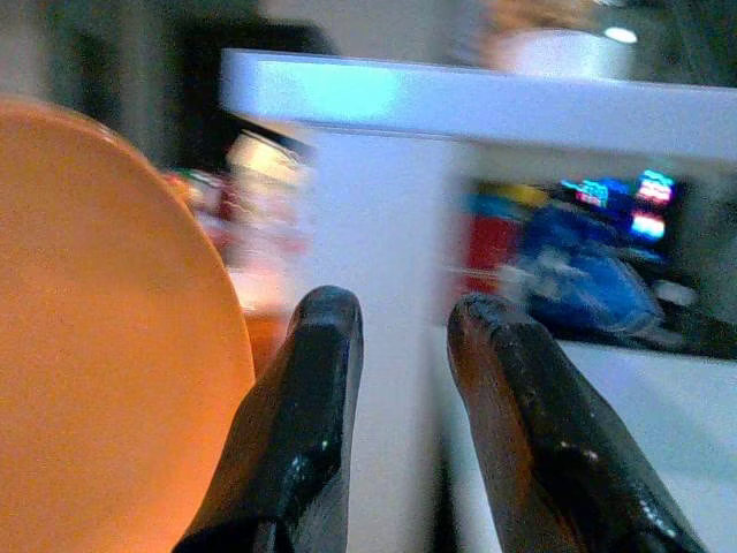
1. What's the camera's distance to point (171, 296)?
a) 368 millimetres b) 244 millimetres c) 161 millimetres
b) 244 millimetres
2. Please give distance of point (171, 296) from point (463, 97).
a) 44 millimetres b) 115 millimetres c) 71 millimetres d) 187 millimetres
d) 187 millimetres
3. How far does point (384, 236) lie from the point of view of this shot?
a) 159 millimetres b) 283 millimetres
b) 283 millimetres
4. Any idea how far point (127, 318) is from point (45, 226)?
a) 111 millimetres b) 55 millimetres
b) 55 millimetres
